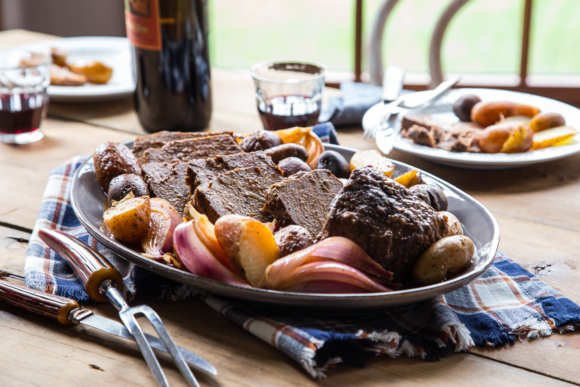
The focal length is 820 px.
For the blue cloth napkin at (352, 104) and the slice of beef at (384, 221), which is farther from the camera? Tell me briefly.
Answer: That's the blue cloth napkin.
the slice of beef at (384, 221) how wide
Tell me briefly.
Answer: Somewhere near 7.3 cm.
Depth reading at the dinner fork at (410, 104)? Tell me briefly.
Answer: Depth: 93.7 cm.
